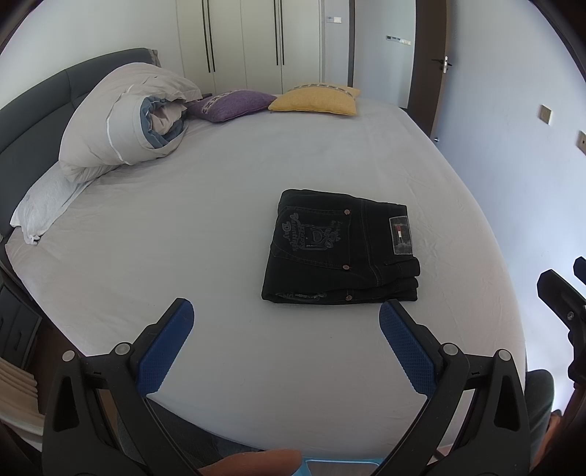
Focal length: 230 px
Estimate depth: the spot at pixel column 465, row 339. Measure in millimeters. Answer: 287 mm.
Could you estimate how far the spot at pixel column 291, row 356 is from the camera? Measure in millimeters. Answer: 304 mm.
Is the spot at pixel column 140, row 279 nearer than 220 mm to the camera or not? True or false? Answer: False.
Quick one: depth of the spot at pixel column 304, row 92? Measure in millimeters. Answer: 1049 mm.
What's the straight distance from the spot at pixel column 353, row 234 over to the spot at pixel column 291, row 356? Measure in millimeters. Answer: 260 mm.
Which would the camera see as farther away: the spot at pixel column 376, row 69 or the spot at pixel column 353, row 234? Answer: The spot at pixel column 376, row 69.
